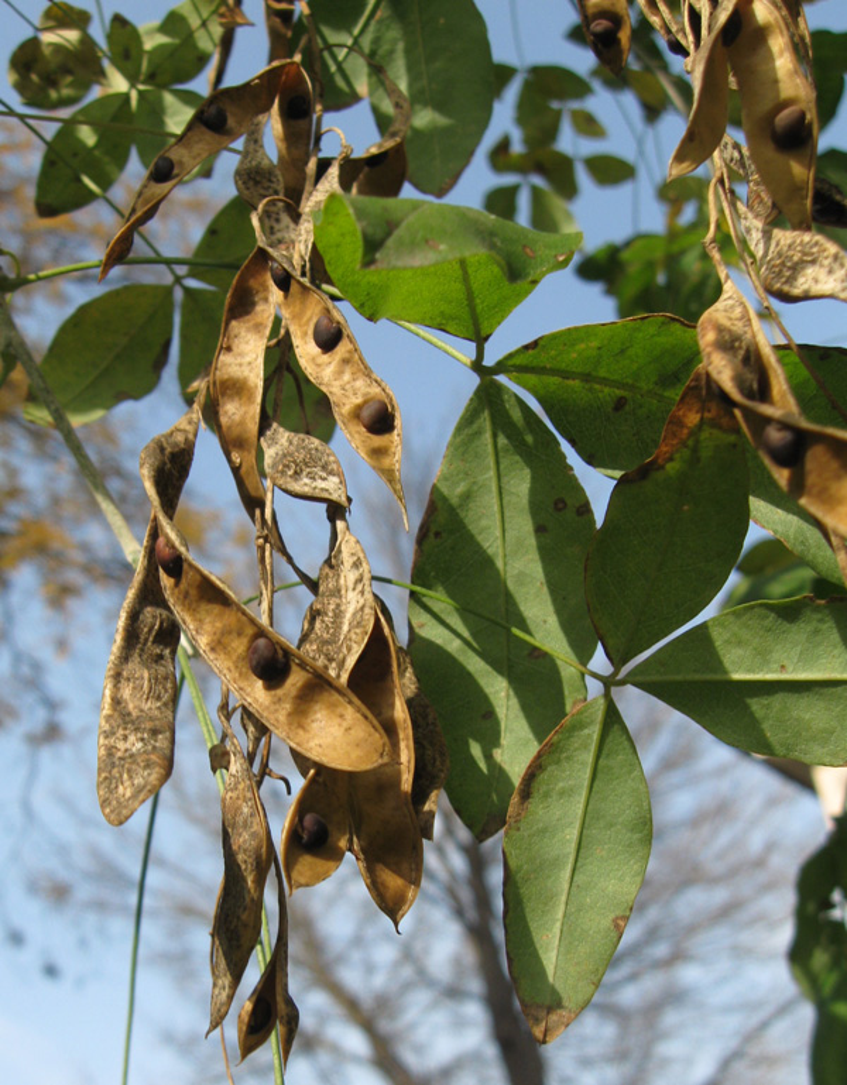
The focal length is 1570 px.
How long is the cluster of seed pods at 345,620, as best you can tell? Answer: 5.2 inches.
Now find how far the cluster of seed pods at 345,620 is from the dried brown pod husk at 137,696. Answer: 1.2 inches.
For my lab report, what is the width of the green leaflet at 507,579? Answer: 1.0 inches.
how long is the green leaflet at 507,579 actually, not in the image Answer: 2.7 inches.
